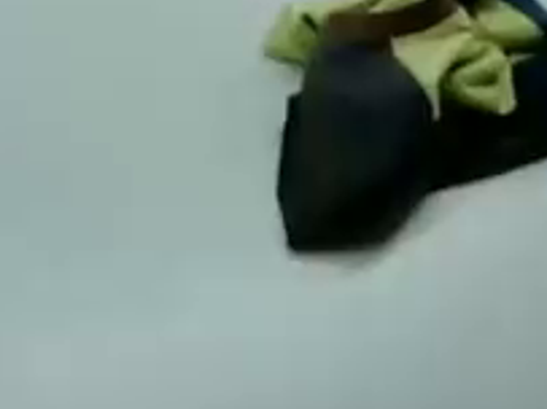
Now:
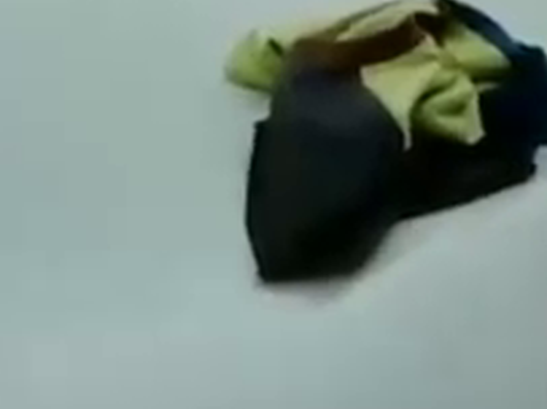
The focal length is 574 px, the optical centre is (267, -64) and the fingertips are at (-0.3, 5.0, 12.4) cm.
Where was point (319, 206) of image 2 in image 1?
[349, 178]
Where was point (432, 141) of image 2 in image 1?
[462, 111]
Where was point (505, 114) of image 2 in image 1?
[538, 85]
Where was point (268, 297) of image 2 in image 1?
[296, 269]
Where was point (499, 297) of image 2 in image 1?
[531, 269]
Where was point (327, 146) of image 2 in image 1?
[358, 119]
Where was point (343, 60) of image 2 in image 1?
[375, 33]
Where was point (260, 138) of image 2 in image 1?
[292, 112]
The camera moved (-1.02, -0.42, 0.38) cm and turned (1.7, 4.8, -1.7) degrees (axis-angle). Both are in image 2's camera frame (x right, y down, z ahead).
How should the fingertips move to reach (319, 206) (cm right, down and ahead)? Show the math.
Same point in image 1: (349, 178)
Lens distortion: large, but it mostly cancels out here
Without the rotation = (349, 178) rotated by (-1.7, -4.8, 1.7) degrees = (294, 198)
Shift in x = 294 - 319 = -25 px
Pixels from centre = 294 - 267 = 27 px
Depth = (focal length * move right - pixels from centre * move ahead) / shift = (574 * (-1.02) - 27 * 0.38) / (-25) = (-585.48 - 10.26) / (-25) = -595.74 / (-25) = 23.8 cm
Right of the camera: about 2.3 cm
Down from the camera: about 12.2 cm
Offset = (right, down, depth) - fingertips = (2.3, 12.2, 23.8) - (-0.3, 5.0, 12.4) = (2.6, 7.2, 11.4) cm
Between the fingers? no
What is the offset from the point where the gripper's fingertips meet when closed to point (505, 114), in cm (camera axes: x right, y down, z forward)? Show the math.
Same point in image 1: (538, 85)
Lens distortion: too large to triangulate
Depth by eye: about 31.7 cm
Right of the camera: about 14.5 cm
Down from the camera: about 10.9 cm
Offset = (right, down, depth) - fingertips = (14.5, 10.9, 31.7) - (-0.3, 5.0, 12.4) = (14.8, 5.9, 19.3) cm
Between the fingers? no
